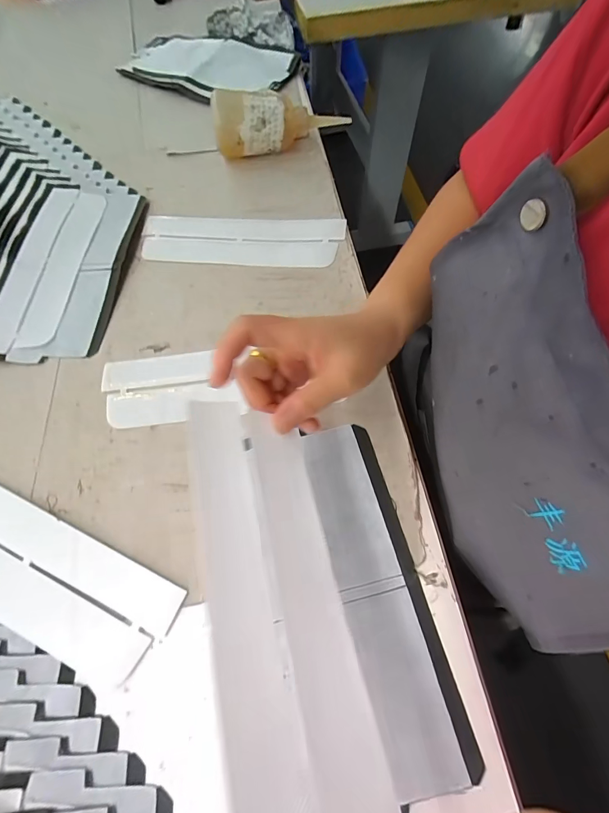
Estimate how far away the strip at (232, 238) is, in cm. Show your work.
Edges: (143, 233), (345, 238)
Actual span ≈ 22.3 cm
Span in pixels = √((345 − 143)² + (238 − 233)²) = 202 px
Focal length ≈ 360 px
Distance from the camera = focal length × actual span ÷ span in pixels = 360 × 22.3 ÷ 202 = 39.7 cm
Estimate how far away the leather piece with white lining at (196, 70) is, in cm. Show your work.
Edges: (119, 66), (289, 82)
Actual span ≈ 25.9 cm
Span in pixels = √((289 − 119)² + (82 − 66)²) = 171 px
Distance from the camera = focal length × actual span ÷ span in pixels = 360 × 25.9 ÷ 171 = 54.5 cm
